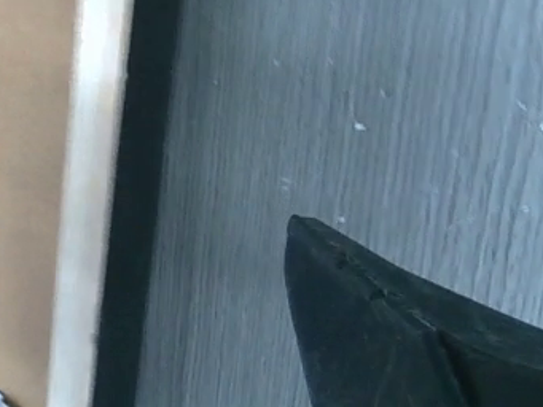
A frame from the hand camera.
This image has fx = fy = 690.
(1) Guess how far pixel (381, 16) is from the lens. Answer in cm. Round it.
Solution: Roughly 24 cm.
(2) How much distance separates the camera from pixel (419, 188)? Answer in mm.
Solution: That's 252 mm.
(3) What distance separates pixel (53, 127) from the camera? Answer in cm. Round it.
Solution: It's roughly 27 cm from the lens.
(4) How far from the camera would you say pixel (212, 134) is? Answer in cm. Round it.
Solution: Close to 26 cm.
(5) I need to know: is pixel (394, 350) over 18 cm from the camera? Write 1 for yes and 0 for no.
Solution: 0
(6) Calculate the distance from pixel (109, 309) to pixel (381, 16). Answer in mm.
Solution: Roughly 158 mm in a straight line.
